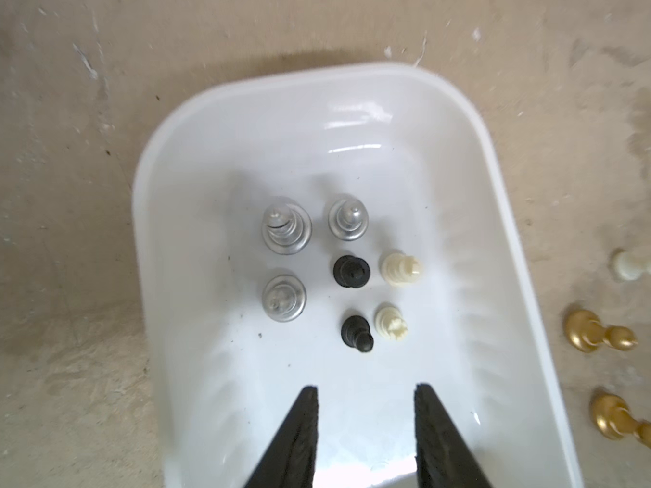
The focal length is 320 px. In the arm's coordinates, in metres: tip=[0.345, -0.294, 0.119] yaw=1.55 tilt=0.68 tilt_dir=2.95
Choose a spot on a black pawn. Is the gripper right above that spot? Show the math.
Black pawn: at (355, 329)
Going straight down, the gripper lands at: (346, 347)
Gap right in the picture ≈ 0.005 m
Gap up in the picture ≈ 0.011 m
Picture right, in the arm's axes = (cos(yaw), sin(yaw)) = (cos(1.55), sin(1.55)) = (0.021, 1.000)
Picture up, in the arm's axes = (-sin(yaw), cos(yaw)) = (-1.000, 0.021)
Move = gap right * picture right + gap up * picture up = 0.005 * (0.021, 1.000) + 0.011 * (-1.000, 0.021) = (-0.011, 0.005) m
New position = tip + move = (0.345, -0.294) + (-0.011, 0.005) = (0.334, -0.289) m
Distance to move = sqrt((-0.011)^2 + 0.005^2) = 0.012 m
Lined up (within 0.02 m)? 0.012 < 0.02, so yes
